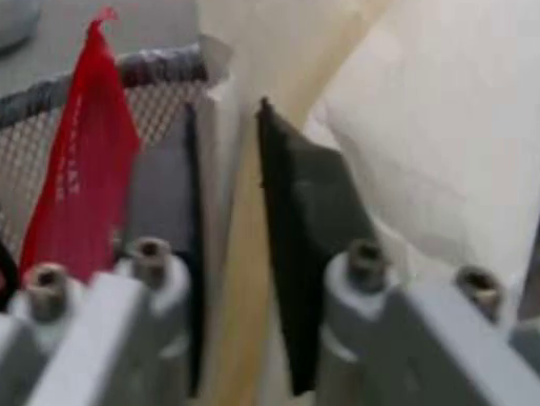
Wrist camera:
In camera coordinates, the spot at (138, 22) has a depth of 1867 mm.
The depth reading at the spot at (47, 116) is 184 mm.
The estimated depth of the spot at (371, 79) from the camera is 132 mm.
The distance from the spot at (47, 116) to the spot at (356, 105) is 118 mm.
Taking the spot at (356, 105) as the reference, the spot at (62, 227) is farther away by 33 mm.
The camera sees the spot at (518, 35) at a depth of 132 mm.
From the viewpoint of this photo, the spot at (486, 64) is 131 mm away.
